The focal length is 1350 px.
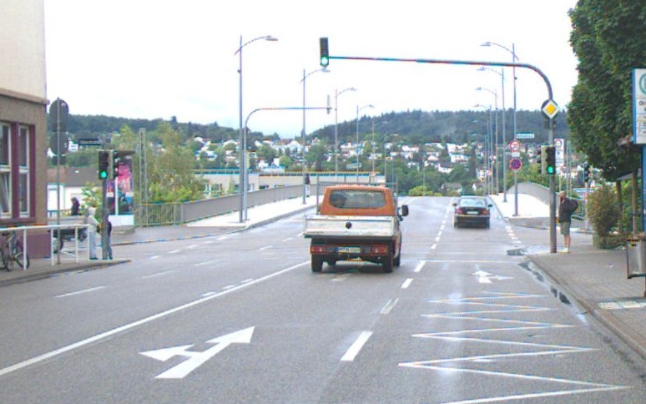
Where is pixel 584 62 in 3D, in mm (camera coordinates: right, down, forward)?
(7386, -3777, 37614)

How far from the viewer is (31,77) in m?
40.5

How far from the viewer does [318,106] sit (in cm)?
6779

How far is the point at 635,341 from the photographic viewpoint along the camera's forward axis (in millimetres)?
14599

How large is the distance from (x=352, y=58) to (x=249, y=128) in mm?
26935

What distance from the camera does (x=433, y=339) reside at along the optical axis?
15.4 metres

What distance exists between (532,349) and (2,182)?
85.7ft

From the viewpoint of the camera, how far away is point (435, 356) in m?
13.7

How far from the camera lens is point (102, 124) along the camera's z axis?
4220cm

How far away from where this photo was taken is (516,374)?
480 inches

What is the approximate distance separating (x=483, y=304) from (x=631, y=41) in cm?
1374

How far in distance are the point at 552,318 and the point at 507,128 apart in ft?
169

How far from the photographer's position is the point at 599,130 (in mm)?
40500

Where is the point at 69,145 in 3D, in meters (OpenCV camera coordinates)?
(-6.68, -1.42, 37.09)

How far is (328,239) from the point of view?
3047 cm

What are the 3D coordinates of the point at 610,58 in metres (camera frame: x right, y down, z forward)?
(8.09, -3.89, 37.44)

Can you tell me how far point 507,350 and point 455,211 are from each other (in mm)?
48548
